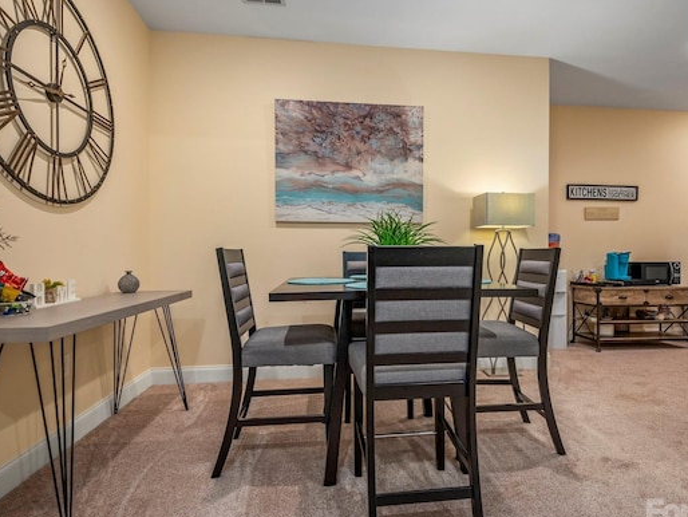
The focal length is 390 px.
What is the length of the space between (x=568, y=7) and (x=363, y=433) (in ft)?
10.2

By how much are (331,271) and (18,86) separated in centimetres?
216

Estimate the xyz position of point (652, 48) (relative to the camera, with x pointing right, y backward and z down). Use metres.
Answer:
(2.62, -3.18, -1.77)

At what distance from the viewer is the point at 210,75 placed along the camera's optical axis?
3.11 metres

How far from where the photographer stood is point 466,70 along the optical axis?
333cm

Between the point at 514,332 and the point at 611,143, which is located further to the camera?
the point at 611,143

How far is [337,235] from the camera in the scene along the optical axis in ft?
10.5

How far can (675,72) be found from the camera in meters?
3.59

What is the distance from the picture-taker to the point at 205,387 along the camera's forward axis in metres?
3.00

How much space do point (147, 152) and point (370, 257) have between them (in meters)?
2.57

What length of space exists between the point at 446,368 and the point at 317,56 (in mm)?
2805

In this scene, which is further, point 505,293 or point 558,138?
point 558,138

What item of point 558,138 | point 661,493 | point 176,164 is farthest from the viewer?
point 558,138

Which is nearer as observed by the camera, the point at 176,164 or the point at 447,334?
the point at 447,334

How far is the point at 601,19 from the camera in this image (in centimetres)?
279

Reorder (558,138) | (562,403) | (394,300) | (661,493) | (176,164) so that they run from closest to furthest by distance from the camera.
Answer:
(394,300) < (661,493) < (562,403) < (176,164) < (558,138)

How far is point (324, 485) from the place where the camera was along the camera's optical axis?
5.51 ft

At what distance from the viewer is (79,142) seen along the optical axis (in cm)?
219

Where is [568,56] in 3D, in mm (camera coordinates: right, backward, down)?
(1989, -3346, -1783)

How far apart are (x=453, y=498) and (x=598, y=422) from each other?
1.54m

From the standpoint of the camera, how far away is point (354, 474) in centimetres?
175

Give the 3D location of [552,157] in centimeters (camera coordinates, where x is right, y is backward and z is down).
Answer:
(245, -446, -119)

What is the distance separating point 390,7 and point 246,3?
100 centimetres
